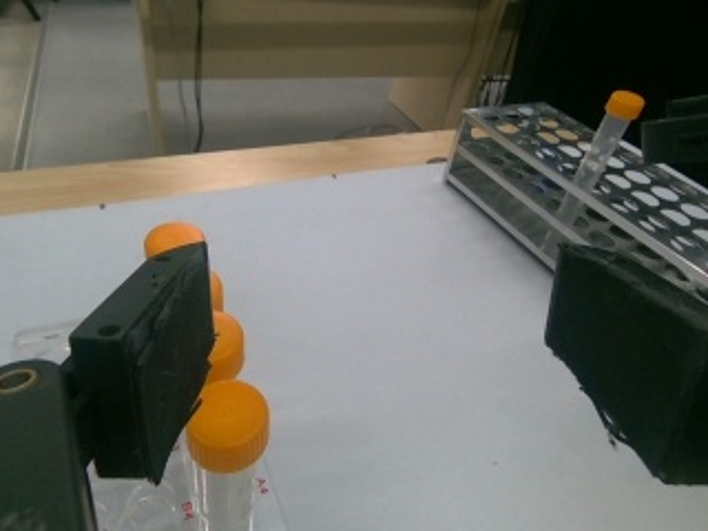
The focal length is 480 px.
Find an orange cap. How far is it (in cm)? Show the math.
Pixel: (228, 425)
Endpoints: (227, 381), (227, 472)
Size in the image = 472 - 381 = 91 px
Actual size: about 2.2 cm
Depth = focal length * actual size / size in the image = 480 * 2.2 / 91 = 11.6 cm
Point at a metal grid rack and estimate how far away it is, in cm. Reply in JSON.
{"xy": [653, 215], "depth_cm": 31.6}
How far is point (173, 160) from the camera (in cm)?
47.5
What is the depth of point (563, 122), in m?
0.424
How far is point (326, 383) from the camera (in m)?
0.274
